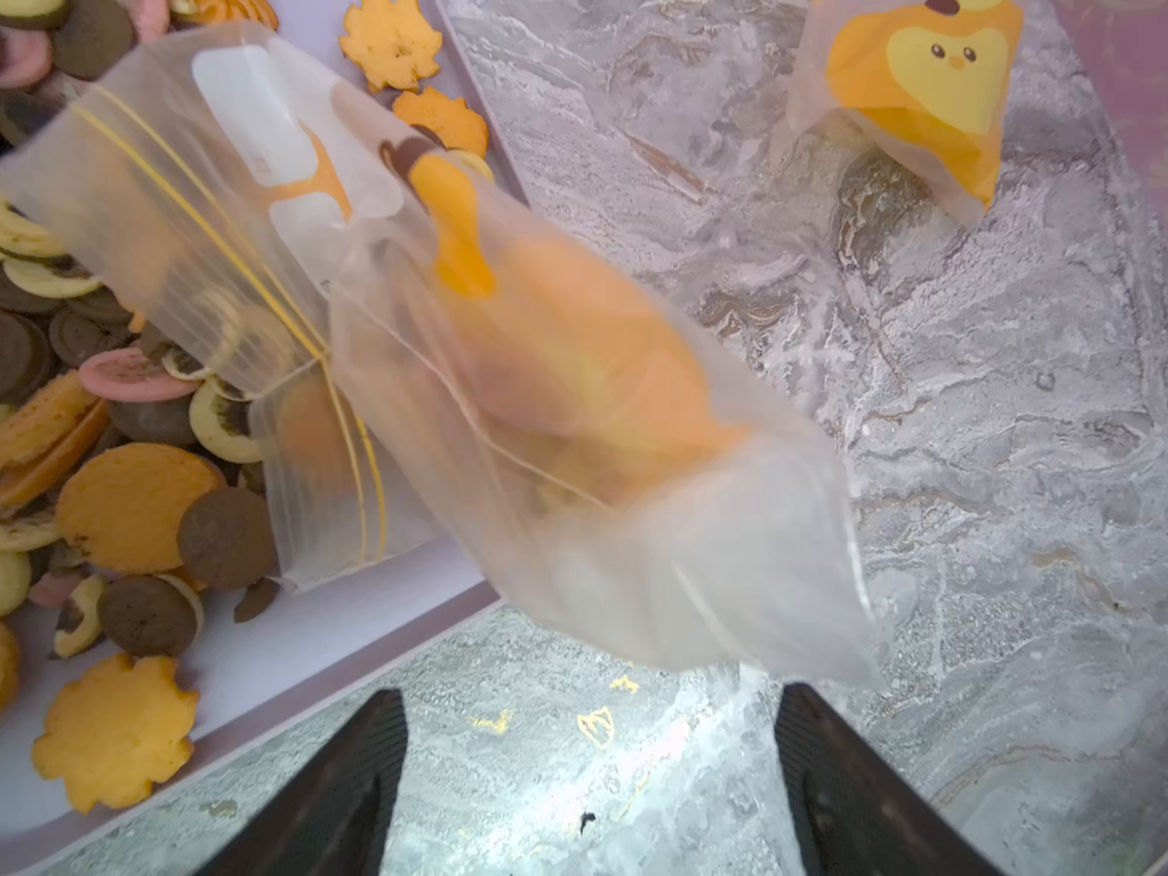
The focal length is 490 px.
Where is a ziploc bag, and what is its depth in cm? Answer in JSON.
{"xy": [909, 65], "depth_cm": 23.1}
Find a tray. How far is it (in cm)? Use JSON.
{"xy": [349, 643], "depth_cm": 18.9}
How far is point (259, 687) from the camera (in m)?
0.182
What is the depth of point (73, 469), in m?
0.162
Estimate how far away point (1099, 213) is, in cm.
31.2
